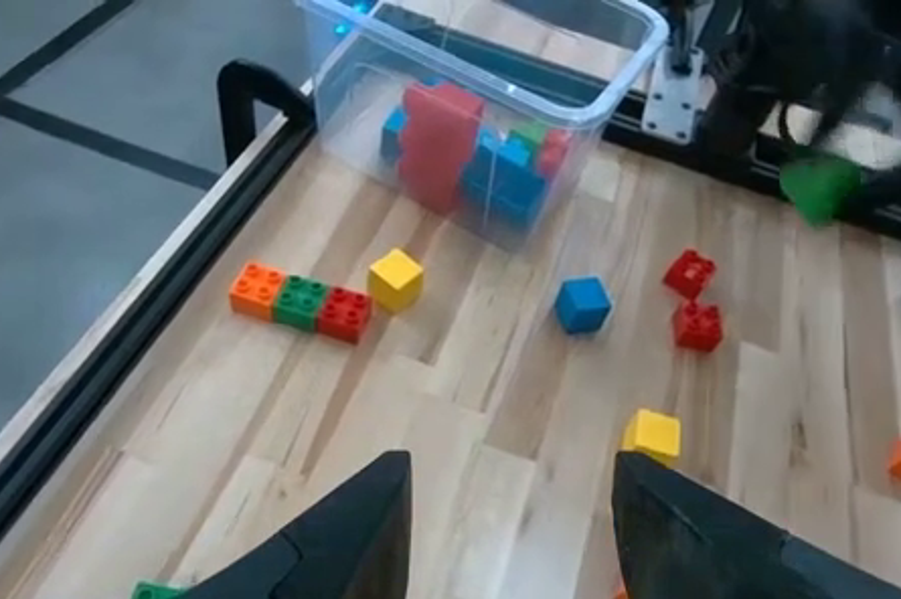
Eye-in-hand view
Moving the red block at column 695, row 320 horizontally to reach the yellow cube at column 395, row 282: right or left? left
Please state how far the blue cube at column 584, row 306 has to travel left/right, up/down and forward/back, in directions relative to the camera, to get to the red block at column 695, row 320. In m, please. right: 0.093 / down: 0.009 / forward: 0.024
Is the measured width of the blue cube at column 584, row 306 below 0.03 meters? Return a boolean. False
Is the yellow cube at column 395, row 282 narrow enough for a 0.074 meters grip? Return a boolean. True
